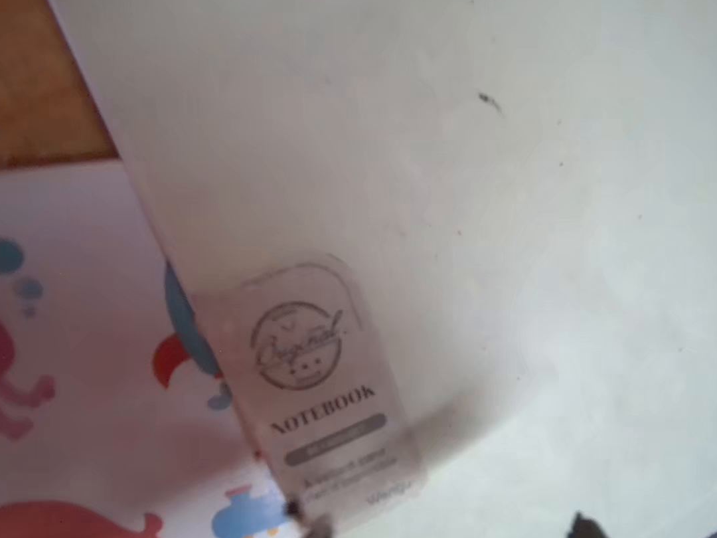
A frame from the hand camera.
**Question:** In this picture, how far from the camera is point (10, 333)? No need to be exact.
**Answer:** About 10 centimeters.

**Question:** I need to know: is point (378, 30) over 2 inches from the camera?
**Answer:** Yep.

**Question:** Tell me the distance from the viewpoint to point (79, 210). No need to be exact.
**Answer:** About 10 centimeters.

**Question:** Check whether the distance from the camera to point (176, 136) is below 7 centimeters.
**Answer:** Nope.

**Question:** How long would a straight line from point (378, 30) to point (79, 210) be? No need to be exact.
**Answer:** About 7 centimeters.

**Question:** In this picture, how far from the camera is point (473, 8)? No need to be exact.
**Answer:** About 10 centimeters.

